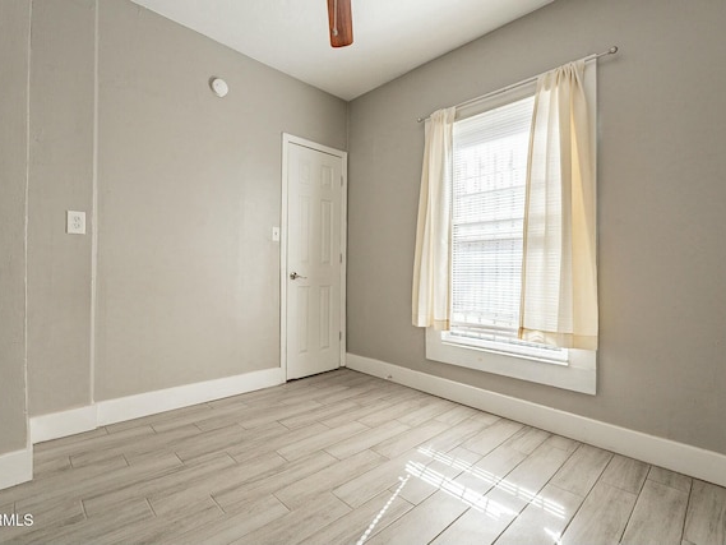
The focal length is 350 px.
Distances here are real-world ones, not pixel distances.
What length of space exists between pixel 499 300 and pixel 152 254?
265cm

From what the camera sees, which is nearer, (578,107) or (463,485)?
(463,485)

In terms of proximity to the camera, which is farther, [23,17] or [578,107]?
[578,107]

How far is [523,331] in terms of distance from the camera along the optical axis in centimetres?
247

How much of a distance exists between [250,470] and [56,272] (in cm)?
175

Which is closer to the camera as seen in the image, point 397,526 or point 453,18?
point 397,526

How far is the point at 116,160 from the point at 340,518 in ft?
8.67

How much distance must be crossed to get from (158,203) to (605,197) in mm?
3094

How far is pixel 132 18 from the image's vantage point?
2468mm

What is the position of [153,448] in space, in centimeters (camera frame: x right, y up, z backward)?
(-127, -107, -207)

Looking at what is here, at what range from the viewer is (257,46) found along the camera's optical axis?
2.98 m

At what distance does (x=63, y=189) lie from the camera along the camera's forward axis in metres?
2.18

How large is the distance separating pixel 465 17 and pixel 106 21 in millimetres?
2546

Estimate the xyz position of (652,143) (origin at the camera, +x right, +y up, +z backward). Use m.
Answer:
(1.67, 0.74, -2.09)

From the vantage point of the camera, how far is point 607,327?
7.34 ft

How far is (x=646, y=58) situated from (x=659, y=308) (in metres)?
1.46

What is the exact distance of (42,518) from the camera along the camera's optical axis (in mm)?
1435

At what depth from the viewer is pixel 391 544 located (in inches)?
54.1

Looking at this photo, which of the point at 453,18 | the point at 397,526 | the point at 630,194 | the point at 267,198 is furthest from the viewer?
the point at 267,198

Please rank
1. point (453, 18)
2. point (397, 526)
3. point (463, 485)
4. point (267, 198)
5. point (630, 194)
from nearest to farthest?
1. point (397, 526)
2. point (463, 485)
3. point (630, 194)
4. point (453, 18)
5. point (267, 198)

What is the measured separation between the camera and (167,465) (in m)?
1.90

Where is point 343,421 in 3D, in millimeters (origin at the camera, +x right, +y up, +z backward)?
(-144, -1084, -2539)

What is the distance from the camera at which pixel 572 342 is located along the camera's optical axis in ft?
7.38
